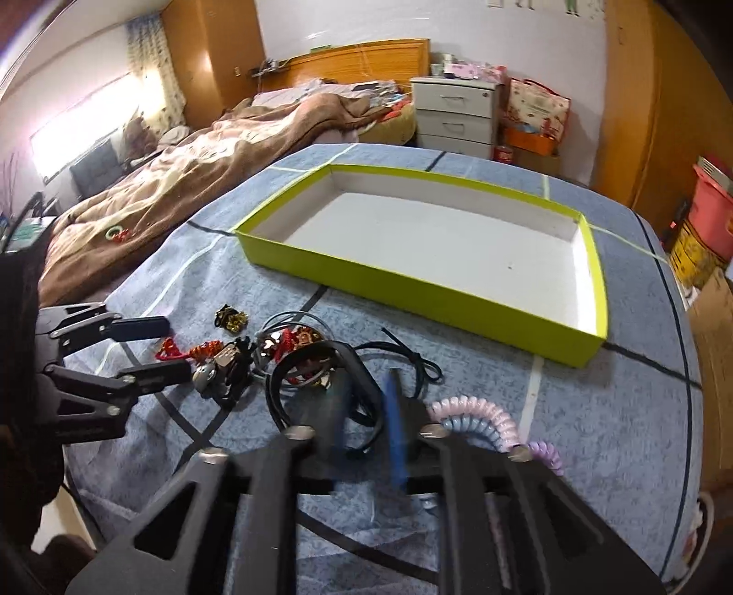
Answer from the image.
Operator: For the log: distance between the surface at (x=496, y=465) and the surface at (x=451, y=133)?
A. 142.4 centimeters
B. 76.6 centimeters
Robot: A. 142.4 centimeters
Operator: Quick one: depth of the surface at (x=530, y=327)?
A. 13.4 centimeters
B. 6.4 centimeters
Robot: A. 13.4 centimeters
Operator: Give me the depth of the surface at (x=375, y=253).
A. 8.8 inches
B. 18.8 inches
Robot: A. 8.8 inches
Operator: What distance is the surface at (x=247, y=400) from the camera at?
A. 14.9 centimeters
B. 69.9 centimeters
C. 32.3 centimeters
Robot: A. 14.9 centimeters
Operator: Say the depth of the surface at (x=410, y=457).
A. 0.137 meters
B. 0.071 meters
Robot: B. 0.071 meters
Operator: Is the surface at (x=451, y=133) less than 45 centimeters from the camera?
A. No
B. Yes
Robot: A. No
